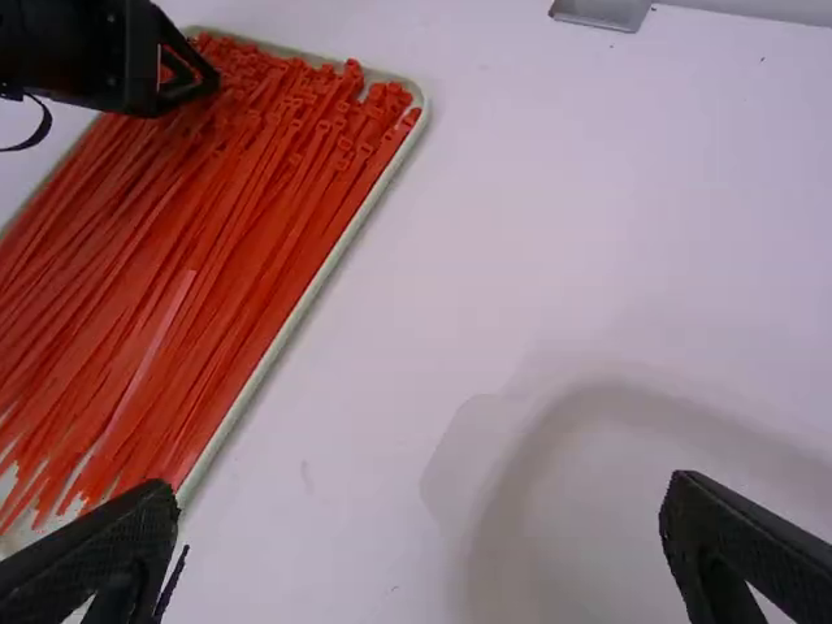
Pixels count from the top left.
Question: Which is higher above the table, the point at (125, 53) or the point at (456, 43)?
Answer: The point at (125, 53)

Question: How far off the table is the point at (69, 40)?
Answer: ~11.0 cm

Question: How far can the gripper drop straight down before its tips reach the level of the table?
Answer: ~16.5 cm

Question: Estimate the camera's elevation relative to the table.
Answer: ~26.5 cm

